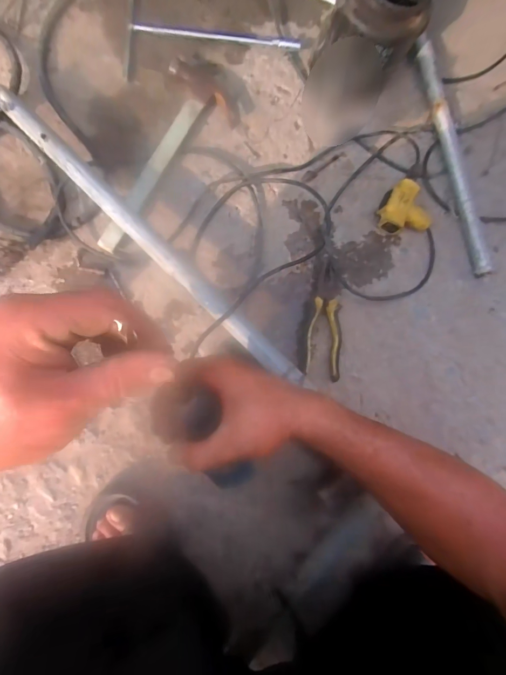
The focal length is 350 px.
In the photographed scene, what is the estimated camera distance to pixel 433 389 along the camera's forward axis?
615 millimetres

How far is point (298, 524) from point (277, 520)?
3.7cm

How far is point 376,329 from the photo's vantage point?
23.89 inches

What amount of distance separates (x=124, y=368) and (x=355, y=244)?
1.710 ft

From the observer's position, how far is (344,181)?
0.61 meters

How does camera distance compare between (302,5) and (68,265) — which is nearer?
(68,265)

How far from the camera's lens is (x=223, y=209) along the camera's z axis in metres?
0.58

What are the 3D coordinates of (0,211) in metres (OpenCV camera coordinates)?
(-0.389, -0.194, 0.535)

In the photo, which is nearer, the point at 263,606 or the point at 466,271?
the point at 263,606

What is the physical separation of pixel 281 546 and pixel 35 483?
39.9 cm

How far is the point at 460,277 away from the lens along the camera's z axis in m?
0.64

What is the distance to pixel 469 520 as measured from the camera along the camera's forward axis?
274 mm

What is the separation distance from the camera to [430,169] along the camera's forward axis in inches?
25.52

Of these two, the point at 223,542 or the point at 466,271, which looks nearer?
the point at 223,542

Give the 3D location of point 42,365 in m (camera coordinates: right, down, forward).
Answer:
(-0.099, 0.013, 0.163)

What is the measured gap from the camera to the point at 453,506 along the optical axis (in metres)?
0.28

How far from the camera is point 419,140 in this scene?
2.116 ft

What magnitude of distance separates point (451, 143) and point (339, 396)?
0.50 meters

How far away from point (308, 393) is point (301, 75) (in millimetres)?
607

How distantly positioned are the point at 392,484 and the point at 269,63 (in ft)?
2.28

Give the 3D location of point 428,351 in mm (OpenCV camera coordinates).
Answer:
(309, 25, 612)
